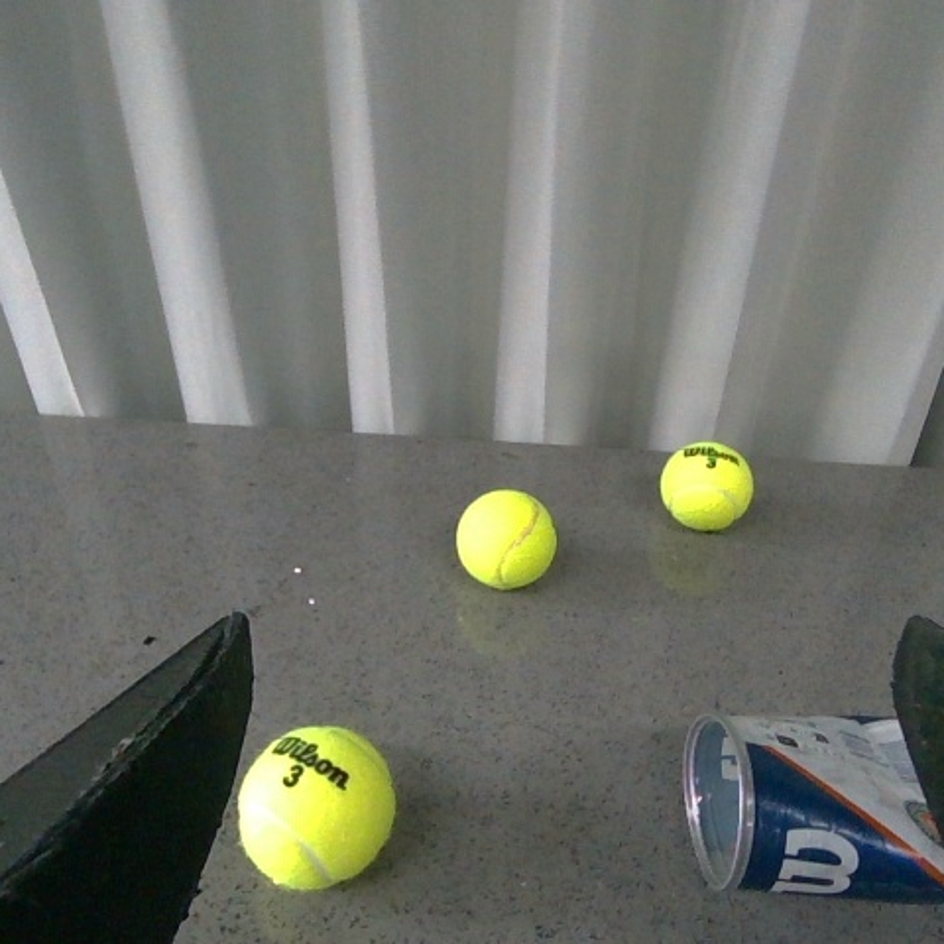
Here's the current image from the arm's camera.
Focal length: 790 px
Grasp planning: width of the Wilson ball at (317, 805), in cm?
6.7 centimeters or so.
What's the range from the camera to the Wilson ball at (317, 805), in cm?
Depth: 31.8 centimeters.
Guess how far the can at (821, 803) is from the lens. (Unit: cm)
Looks like 30.8 centimeters.
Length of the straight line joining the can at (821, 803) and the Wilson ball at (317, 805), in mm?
Best guess: 201 millimeters.
